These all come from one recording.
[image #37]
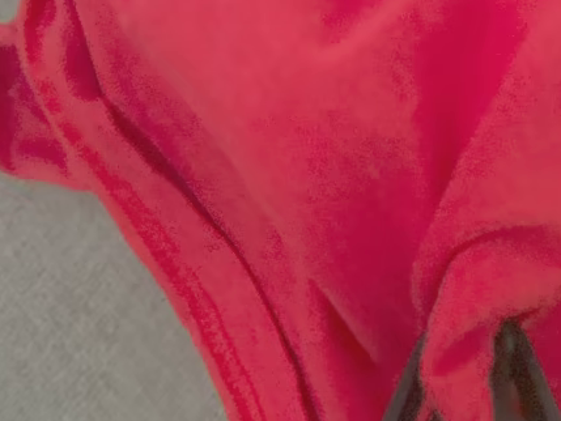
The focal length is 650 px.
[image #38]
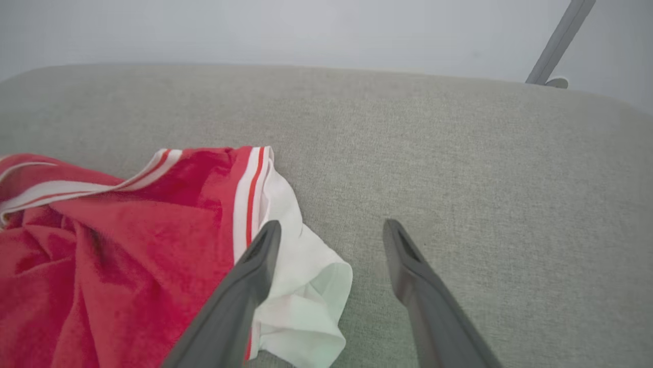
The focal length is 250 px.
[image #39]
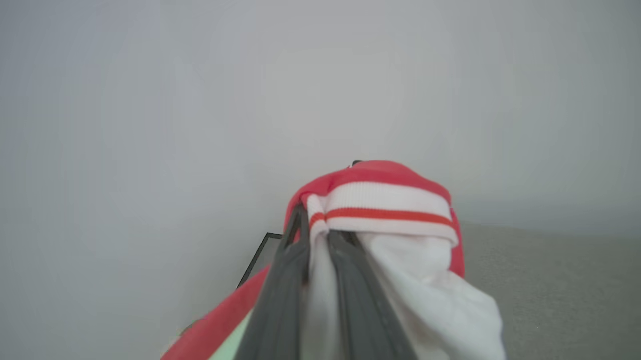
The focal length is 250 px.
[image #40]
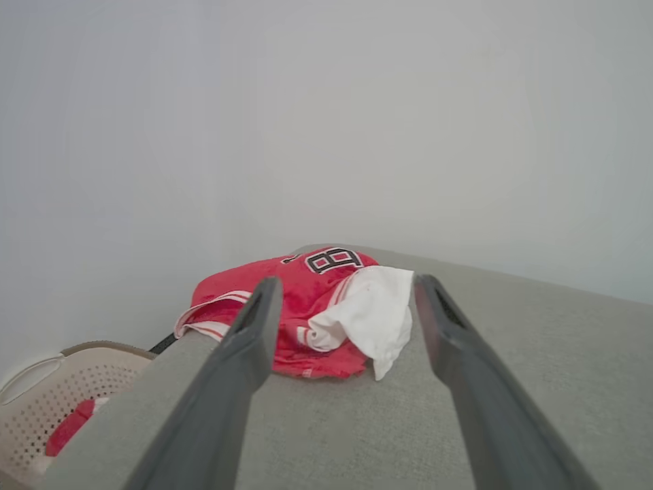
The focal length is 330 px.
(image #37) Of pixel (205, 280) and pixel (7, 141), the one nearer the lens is pixel (205, 280).
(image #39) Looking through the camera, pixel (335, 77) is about 454 mm away.
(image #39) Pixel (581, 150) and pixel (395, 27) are 409 mm apart.
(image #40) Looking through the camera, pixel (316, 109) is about 608 mm away.
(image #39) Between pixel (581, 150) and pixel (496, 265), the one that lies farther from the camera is pixel (581, 150).
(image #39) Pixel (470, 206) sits 534 mm from the camera.
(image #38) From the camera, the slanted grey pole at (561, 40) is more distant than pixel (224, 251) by 261 mm.
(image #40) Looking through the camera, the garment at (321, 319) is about 286 mm away.
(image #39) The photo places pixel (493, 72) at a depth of 381 mm.
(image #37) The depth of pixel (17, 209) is 191 mm.
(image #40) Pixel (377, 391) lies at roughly 285 mm from the camera.
